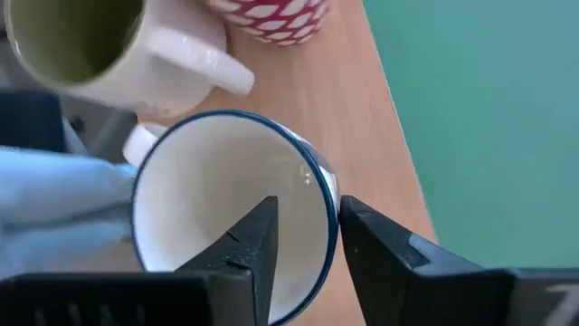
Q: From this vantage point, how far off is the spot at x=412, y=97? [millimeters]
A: Approximately 329 millimeters.
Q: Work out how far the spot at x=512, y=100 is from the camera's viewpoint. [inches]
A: About 11.9 inches from the camera.
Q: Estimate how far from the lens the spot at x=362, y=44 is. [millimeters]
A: Roughly 198 millimeters.
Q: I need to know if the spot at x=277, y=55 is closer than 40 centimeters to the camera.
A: Yes.
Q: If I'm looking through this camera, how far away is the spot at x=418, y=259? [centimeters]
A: It's roughly 6.2 centimeters from the lens.
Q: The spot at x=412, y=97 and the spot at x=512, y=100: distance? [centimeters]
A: ~9.6 centimeters
